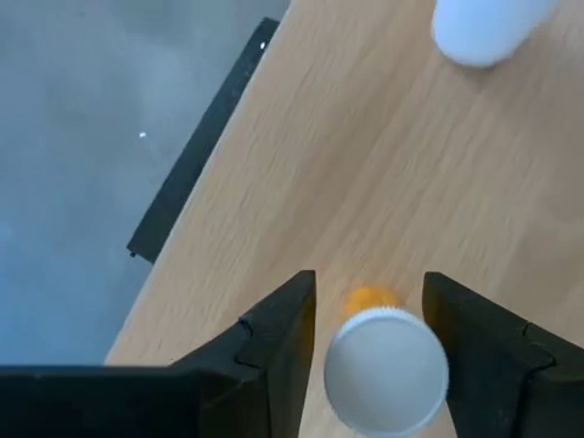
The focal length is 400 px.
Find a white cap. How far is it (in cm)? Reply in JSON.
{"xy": [383, 364], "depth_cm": 7.8}
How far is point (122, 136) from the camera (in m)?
1.166
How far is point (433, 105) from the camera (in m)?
0.142
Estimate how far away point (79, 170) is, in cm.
117.0
